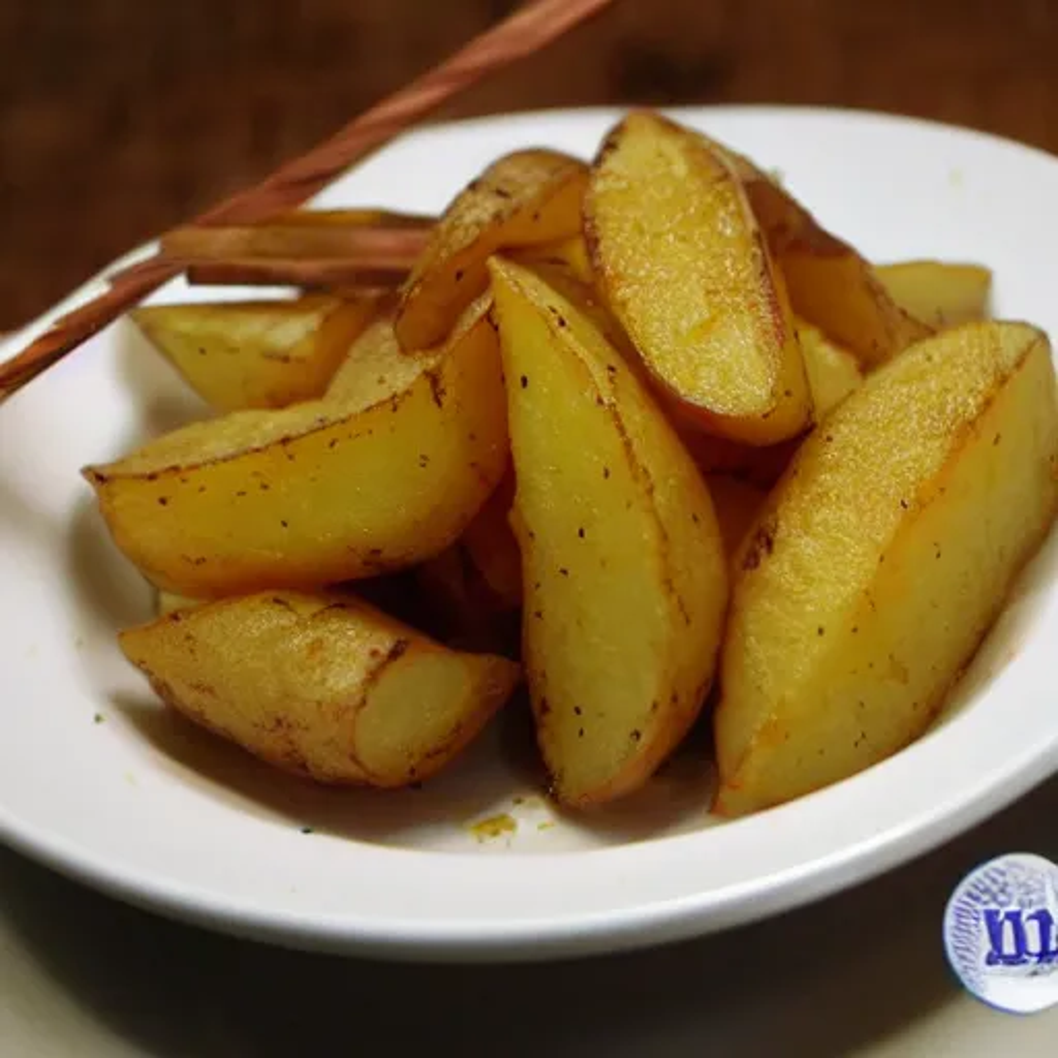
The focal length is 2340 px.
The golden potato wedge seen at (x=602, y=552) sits 35.0 centimetres from the camera.
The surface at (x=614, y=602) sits 35.0 centimetres from the camera.
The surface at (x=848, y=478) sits 35.6 centimetres from the camera.
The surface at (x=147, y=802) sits 34.9 centimetres from the camera.
